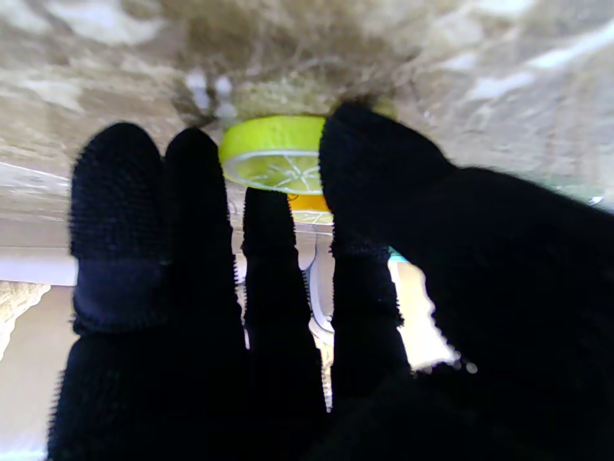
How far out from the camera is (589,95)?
71 millimetres

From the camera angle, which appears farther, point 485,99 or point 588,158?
point 588,158

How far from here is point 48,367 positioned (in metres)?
0.405

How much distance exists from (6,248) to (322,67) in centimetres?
52.8

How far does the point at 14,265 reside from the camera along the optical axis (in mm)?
419

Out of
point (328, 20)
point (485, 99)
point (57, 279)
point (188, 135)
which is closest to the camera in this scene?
point (328, 20)

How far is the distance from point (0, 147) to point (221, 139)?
8.5 cm

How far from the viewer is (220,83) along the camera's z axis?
6.9cm

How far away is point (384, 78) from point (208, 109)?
0.041 meters

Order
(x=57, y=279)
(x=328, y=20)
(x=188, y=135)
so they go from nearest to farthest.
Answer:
(x=328, y=20) < (x=188, y=135) < (x=57, y=279)

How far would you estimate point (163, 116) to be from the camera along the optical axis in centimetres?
8.6

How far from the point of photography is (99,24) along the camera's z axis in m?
0.052

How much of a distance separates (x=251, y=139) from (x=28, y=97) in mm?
55

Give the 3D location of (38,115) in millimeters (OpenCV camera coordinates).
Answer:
(-73, -31, 87)

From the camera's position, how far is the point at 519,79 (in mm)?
67

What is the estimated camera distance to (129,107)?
0.267 ft

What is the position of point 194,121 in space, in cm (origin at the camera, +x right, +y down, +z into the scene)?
(-3.0, -2.9, 9.1)

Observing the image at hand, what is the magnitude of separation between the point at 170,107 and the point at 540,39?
72mm

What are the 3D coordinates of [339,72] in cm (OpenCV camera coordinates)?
(0.6, -2.9, 6.5)

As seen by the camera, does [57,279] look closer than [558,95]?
No

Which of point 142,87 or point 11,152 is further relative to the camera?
point 11,152

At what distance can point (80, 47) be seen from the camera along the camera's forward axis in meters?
0.058

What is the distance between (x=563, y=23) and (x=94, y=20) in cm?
7.0
